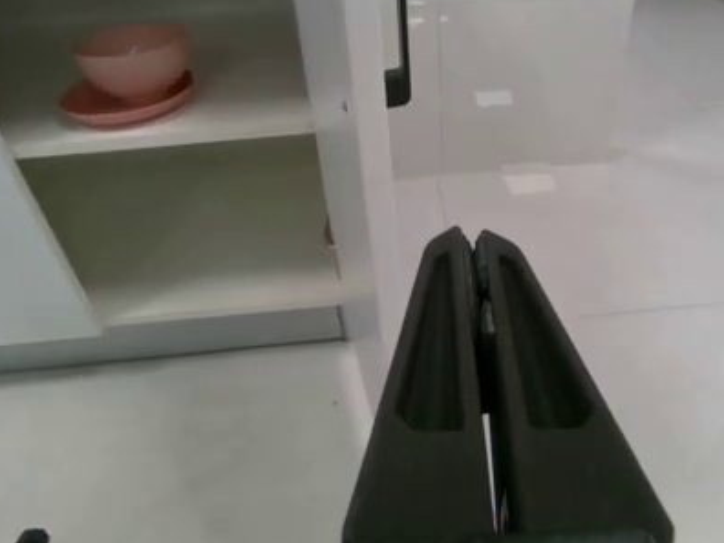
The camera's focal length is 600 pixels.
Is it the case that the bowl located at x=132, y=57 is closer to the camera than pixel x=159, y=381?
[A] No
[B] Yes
[B] Yes
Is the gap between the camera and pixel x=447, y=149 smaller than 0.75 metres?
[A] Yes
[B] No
[B] No
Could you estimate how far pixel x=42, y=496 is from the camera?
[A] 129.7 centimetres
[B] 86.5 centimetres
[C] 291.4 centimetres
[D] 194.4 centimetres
[B] 86.5 centimetres
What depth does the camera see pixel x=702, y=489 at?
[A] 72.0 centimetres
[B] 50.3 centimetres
[A] 72.0 centimetres
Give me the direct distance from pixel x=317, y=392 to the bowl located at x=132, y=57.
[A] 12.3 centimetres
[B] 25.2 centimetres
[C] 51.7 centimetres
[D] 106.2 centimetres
[C] 51.7 centimetres
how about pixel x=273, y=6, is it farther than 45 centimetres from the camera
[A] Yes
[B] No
[A] Yes
